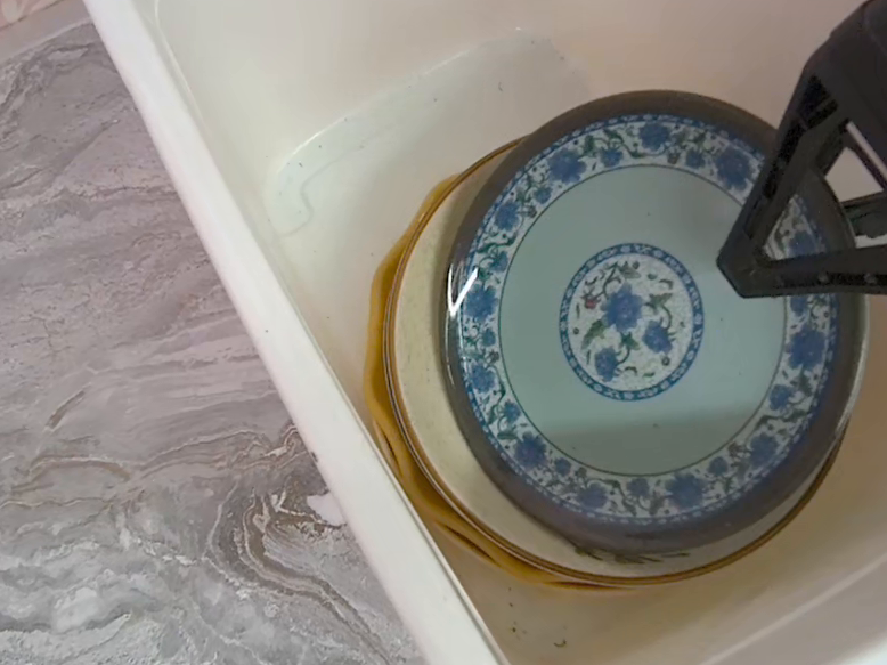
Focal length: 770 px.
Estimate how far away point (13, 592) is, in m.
0.369
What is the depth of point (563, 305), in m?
0.301
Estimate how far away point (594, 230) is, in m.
0.301
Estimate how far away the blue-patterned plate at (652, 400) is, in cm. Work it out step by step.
Real size: about 15.9 cm
Edges: (537, 132), (748, 525)
Size in the image = sqrt((748 - 537)^2 + (525 - 132)^2) = 446 px
Depth = focal length * real size / size in the image = 770 * 15.9 / 446 = 27.5 cm
